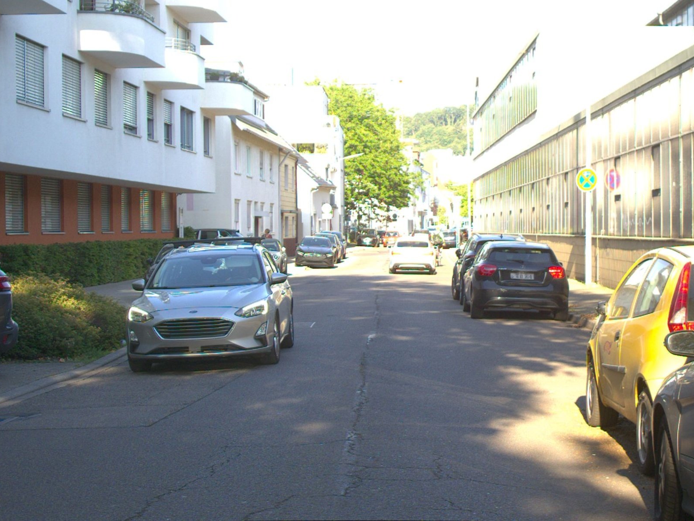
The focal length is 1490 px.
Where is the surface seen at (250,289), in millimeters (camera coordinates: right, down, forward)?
(-1190, 362, 18413)

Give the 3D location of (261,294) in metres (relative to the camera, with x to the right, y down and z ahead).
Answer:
(-1.04, 0.41, 18.09)

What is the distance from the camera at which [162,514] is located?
27.8 feet

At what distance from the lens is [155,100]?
1842 inches

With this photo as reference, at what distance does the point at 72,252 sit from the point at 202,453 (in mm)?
29832

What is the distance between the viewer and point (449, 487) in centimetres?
917

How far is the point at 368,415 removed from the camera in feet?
41.8

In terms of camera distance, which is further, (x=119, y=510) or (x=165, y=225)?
(x=165, y=225)

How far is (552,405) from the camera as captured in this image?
1381 centimetres

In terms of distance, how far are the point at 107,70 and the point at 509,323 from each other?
18.5 meters

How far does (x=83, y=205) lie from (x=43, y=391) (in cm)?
2835

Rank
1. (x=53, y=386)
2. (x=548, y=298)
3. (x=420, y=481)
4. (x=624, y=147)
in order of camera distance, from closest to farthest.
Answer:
(x=420, y=481) < (x=53, y=386) < (x=548, y=298) < (x=624, y=147)

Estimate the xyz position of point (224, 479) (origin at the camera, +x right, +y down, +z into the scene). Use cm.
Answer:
(-79, 140, 955)

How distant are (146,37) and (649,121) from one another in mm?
14171

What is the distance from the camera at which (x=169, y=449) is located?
36.2 ft

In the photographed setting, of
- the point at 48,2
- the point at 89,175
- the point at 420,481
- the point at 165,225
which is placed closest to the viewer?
the point at 420,481

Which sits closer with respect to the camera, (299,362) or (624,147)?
(299,362)

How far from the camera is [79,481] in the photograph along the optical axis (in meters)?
9.68

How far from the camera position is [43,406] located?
48.7 feet

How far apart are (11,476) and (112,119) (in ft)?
107

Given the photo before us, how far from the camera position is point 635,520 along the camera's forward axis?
8.34m

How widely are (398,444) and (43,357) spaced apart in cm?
900

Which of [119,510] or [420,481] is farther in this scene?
[420,481]
